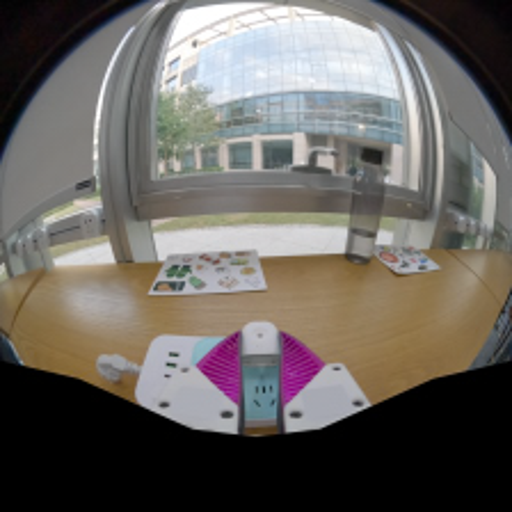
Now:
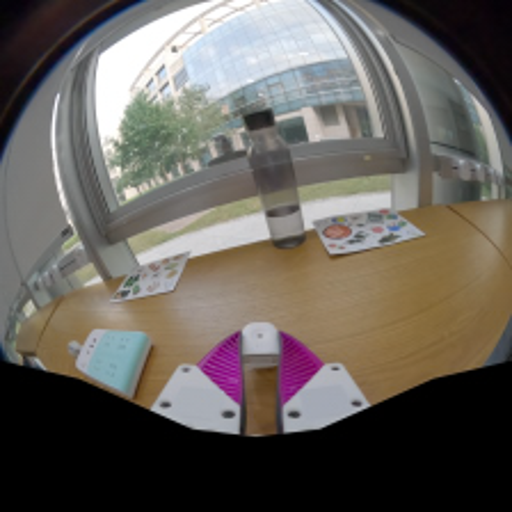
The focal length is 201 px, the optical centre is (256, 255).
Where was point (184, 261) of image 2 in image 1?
[256, 259]
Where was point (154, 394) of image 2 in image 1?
hidden
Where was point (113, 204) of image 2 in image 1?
[154, 175]
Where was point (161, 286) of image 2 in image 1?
[242, 283]
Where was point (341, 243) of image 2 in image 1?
[397, 265]
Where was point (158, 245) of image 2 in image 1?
[193, 236]
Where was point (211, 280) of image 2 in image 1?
[308, 282]
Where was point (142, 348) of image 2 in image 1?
hidden
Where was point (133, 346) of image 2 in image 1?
hidden
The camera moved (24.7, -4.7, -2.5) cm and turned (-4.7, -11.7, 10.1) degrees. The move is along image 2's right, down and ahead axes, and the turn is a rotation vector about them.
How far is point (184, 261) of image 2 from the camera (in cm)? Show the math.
Same point in image 1: (256, 259)
Lens distortion: small
Corrected for the turn = (256, 259) rotated by (4.7, 11.7, -10.1) degrees = (297, 239)
Disparity in x = 297 − 184 = 113 px
Pixels from centre = 297 − 256 = 41 px
Depth = (focal length × move right − pixels from centre × move ahead) / disparity = (201 × 24.7 − 41 × (-2.5)) / 113 = (4964.7 − (-102.5)) / 113 = 5067.2 / 113 = 44.8 cm
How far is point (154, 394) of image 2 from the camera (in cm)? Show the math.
Same point in image 1: hidden, so can't triangulate
Depth by eye ≈ 16.9 cm
